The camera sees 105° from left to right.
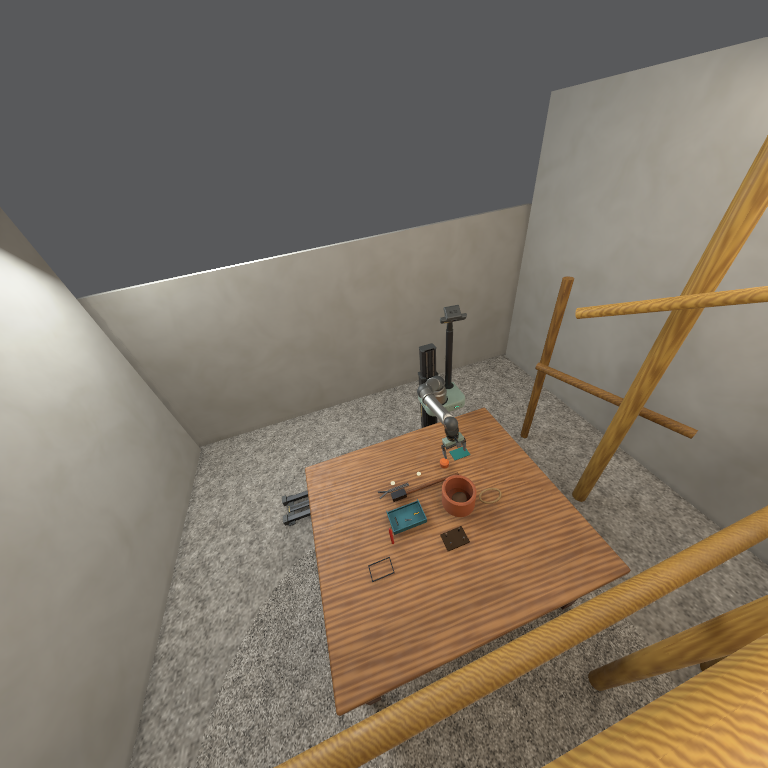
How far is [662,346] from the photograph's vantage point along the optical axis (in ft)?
4.773

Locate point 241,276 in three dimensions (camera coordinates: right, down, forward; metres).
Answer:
(-1.220, -0.920, 2.483)

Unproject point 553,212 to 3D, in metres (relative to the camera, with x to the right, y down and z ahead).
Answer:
(1.556, -1.574, 2.662)

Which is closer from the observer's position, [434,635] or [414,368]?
[434,635]

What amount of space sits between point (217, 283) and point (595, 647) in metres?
3.666

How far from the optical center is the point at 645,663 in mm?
1178

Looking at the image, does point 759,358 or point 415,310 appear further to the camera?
point 415,310

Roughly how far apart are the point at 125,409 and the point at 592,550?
331.4cm

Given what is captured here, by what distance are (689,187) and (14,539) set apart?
13.421ft

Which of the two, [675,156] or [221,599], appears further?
[221,599]

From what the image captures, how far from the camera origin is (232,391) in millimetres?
3082

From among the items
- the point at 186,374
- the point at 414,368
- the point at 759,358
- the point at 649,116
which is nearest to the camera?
the point at 759,358

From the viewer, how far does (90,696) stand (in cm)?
149.4

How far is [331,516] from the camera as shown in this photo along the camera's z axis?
174.6 cm

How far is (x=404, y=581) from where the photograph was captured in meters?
1.442

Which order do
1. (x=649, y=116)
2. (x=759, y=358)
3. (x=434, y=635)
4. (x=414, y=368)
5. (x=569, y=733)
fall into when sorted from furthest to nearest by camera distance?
(x=414, y=368) > (x=649, y=116) > (x=759, y=358) > (x=569, y=733) > (x=434, y=635)

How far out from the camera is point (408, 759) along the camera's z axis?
4.869ft

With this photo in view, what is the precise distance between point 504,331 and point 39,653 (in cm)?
445.8

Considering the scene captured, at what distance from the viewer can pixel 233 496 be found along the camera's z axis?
2799 mm

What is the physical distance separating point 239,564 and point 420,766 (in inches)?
65.27

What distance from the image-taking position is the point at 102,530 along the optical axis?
1833 millimetres

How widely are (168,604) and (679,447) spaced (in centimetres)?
403.0

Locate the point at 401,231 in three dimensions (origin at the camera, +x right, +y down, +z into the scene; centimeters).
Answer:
(16.2, -140.8, 267.7)
